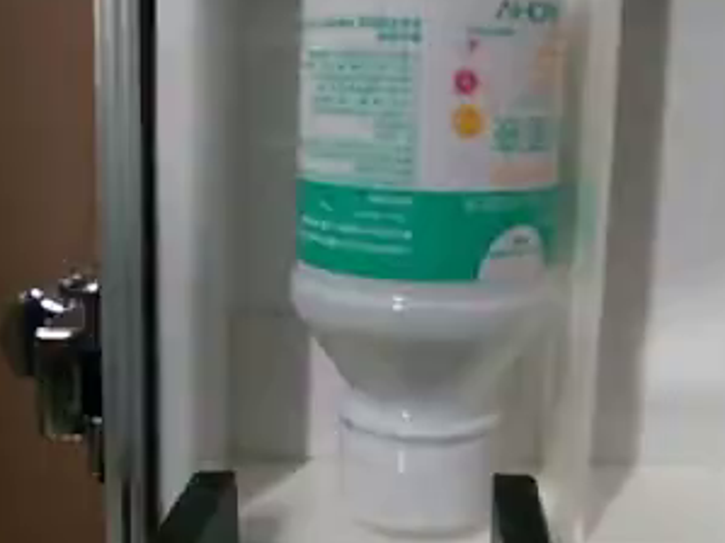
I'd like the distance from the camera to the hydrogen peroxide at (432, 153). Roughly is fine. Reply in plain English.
Along the camera's viewing axis, the hydrogen peroxide at (432, 153) is 0.14 m out.
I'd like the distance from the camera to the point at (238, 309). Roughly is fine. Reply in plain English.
Along the camera's viewing axis, the point at (238, 309) is 0.18 m out.
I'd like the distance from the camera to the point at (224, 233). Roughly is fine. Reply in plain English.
Along the camera's viewing axis, the point at (224, 233) is 0.16 m out.
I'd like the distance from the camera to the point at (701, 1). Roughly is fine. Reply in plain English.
Along the camera's viewing axis, the point at (701, 1) is 0.17 m out.
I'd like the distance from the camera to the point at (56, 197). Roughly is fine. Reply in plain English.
Along the camera's viewing axis, the point at (56, 197) is 0.27 m out.
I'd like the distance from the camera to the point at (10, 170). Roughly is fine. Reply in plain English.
Along the camera's viewing axis, the point at (10, 170) is 0.26 m out.
